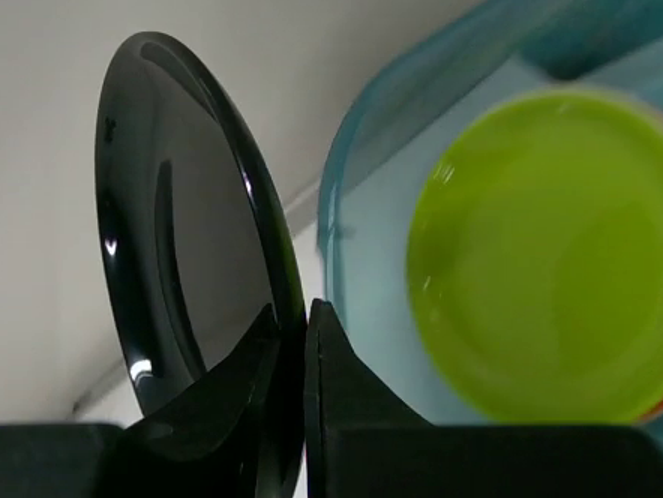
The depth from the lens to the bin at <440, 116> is 30.3 centimetres.
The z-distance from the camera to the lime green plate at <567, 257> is 26.3 centimetres.
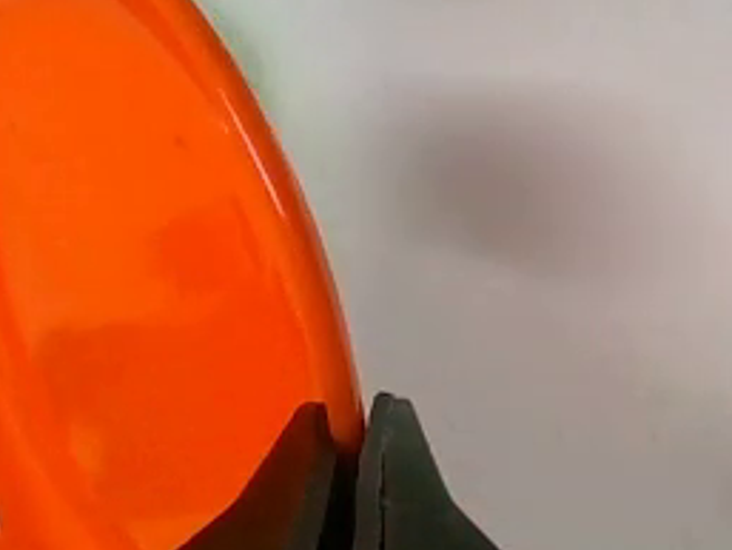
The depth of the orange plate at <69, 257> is 20.2 centimetres.
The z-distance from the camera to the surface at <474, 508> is 32.6 centimetres.
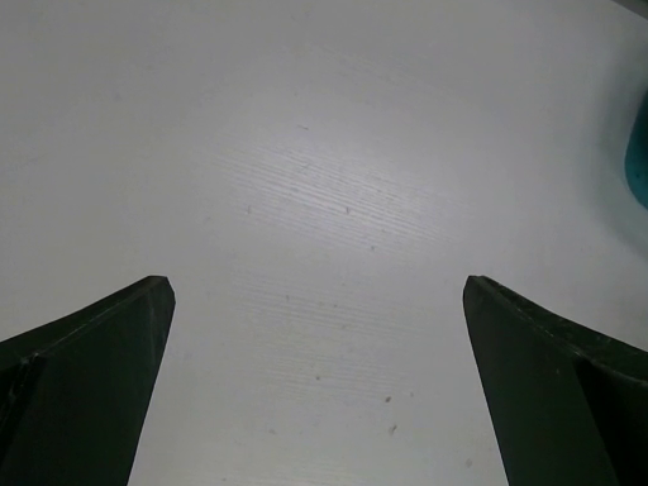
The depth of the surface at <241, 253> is 40.8 centimetres.
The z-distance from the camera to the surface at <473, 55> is 49.3 centimetres.
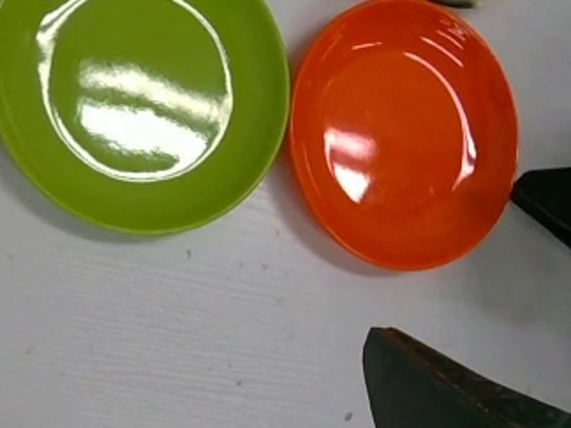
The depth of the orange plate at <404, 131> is 41.1 centimetres.
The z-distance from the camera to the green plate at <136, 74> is 33.9 centimetres.
